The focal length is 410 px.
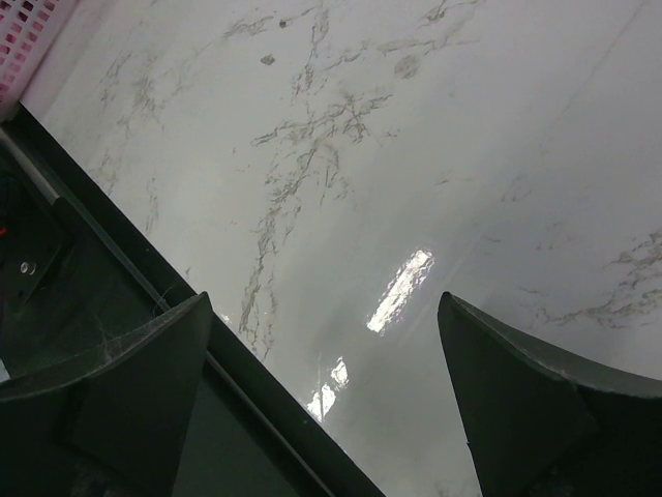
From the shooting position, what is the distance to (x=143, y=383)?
0.314ft

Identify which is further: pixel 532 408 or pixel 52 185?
pixel 52 185

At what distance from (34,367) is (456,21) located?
1.119ft

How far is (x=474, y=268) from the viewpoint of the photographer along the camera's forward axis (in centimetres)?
17.3

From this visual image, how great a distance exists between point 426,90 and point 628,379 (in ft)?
0.533

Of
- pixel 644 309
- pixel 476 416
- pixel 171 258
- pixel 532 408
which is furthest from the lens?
pixel 171 258

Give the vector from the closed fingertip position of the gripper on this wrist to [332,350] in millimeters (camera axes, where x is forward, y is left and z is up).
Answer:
(44, -3, -27)

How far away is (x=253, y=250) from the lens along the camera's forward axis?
0.225 m

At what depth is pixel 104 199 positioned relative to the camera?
296 mm

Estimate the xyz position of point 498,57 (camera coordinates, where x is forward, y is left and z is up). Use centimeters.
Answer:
(18.8, -7.9, 9.0)

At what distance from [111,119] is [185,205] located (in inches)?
4.75

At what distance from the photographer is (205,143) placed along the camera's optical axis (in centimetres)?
26.0

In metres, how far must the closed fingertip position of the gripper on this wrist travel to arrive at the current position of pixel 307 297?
0.056

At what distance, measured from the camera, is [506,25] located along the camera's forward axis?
0.189 m

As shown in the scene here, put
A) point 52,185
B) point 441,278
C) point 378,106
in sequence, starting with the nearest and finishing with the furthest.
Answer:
1. point 441,278
2. point 378,106
3. point 52,185

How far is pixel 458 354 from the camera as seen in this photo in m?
0.130

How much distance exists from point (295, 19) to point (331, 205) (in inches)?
5.06

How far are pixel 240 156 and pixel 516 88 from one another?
15.3 centimetres

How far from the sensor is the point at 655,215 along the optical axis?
0.149 meters

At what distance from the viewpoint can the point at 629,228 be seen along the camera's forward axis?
0.497ft

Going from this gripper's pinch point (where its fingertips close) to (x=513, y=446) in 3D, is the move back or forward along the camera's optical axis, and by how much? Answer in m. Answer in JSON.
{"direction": "back", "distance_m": 0.058}

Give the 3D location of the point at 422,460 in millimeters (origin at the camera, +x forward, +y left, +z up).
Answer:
(165, -38, -87)

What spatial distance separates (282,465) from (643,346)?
0.158 meters

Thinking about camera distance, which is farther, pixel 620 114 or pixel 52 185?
pixel 52 185

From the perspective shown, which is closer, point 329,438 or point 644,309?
point 644,309

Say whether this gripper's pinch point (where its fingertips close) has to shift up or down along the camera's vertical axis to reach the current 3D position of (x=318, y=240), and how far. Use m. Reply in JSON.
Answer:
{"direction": "up", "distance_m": 0.025}

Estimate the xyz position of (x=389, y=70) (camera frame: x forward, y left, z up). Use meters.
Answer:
(0.212, -0.032, 0.094)
